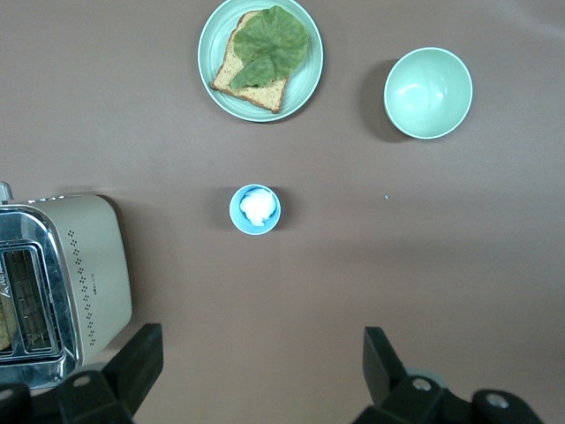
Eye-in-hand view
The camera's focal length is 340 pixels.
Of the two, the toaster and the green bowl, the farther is the green bowl.
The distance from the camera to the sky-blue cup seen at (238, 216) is 55.6 cm.
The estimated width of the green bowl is 13.4 cm.
